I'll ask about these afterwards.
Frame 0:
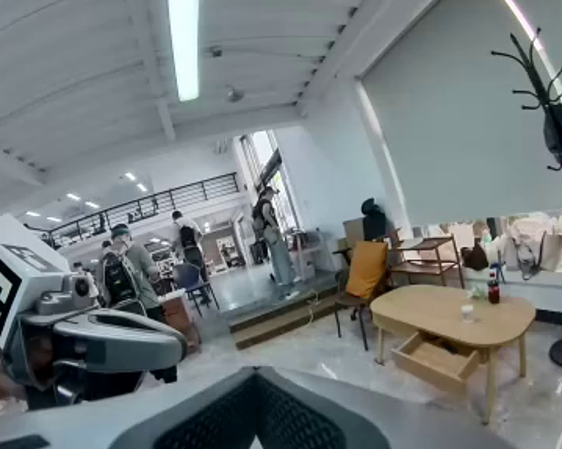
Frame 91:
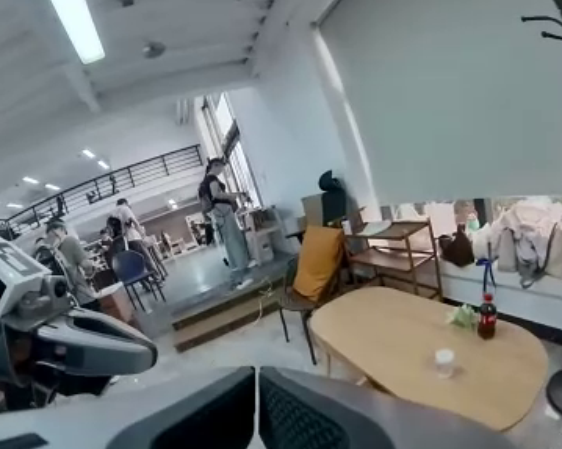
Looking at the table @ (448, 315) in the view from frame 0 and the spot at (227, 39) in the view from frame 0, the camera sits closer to the table @ (448, 315) in the view from frame 0.
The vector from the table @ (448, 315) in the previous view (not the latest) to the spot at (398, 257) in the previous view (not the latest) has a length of 1.5 metres.
